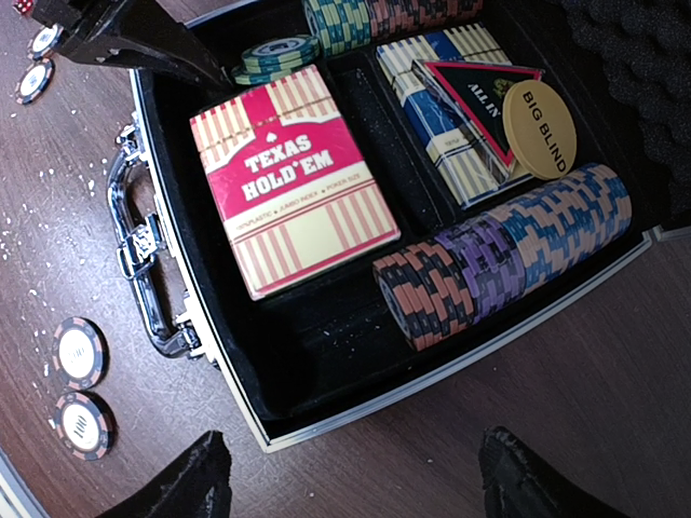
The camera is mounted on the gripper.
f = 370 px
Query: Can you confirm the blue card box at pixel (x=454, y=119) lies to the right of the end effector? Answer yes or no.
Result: Yes
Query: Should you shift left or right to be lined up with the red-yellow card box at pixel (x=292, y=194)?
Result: Left
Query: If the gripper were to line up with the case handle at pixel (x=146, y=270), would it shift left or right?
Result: Left
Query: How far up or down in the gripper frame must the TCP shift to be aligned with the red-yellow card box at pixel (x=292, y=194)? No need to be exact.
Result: Up by 5 cm
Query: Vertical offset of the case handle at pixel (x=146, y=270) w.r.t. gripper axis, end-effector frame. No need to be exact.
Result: Up by 2 cm
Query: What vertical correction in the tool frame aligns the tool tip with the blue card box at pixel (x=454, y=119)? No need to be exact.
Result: Up by 8 cm
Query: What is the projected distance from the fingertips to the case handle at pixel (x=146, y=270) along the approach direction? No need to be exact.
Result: Roughly 7 cm
